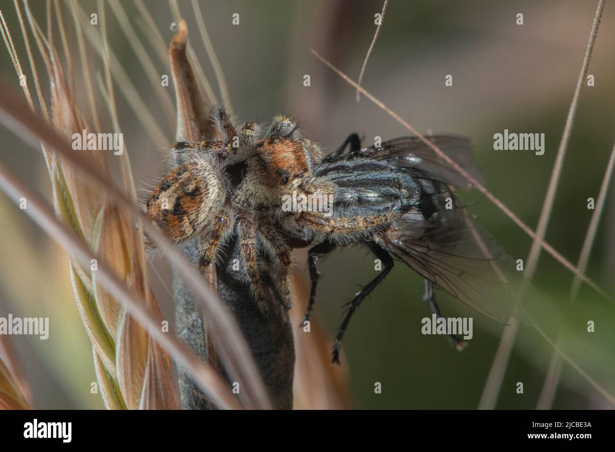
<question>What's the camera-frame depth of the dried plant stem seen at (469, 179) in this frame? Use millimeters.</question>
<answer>approx. 49 mm</answer>
